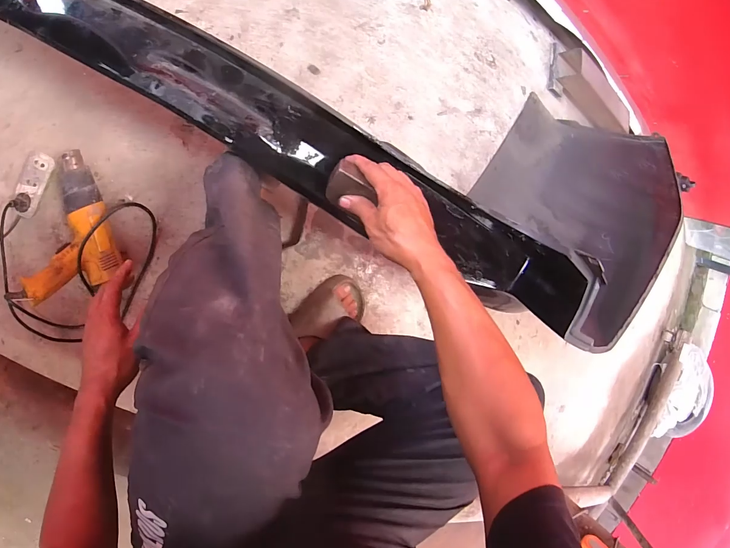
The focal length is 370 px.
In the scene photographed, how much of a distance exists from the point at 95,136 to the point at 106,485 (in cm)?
55.8

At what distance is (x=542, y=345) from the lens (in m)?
1.120

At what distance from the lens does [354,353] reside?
2.051ft

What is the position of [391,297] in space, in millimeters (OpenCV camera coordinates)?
(60, 50, 820)

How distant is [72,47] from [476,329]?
1.914 ft

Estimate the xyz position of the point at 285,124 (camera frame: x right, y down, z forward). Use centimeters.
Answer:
(-9.1, -18.4, 42.5)

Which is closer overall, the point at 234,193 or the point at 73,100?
the point at 234,193

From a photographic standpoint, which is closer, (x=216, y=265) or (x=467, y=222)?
(x=216, y=265)

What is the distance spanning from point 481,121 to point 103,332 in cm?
88.0

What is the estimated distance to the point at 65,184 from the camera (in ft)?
1.436

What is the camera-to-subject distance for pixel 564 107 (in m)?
0.965

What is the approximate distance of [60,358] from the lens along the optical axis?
544mm

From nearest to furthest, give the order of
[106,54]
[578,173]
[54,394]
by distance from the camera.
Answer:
1. [106,54]
2. [54,394]
3. [578,173]

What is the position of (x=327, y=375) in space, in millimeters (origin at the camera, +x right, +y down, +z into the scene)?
(-59, 168, 598)

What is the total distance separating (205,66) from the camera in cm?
36.6

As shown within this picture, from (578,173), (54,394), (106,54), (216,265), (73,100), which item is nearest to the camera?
(216,265)

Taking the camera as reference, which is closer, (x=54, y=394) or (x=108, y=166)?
(x=54, y=394)

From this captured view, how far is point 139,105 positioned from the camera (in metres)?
0.501

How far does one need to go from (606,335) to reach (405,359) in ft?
1.260

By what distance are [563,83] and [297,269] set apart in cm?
97.8

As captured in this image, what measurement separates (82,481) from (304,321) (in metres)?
0.480

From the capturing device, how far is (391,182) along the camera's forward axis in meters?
0.413

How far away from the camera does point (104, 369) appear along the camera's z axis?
30.5cm
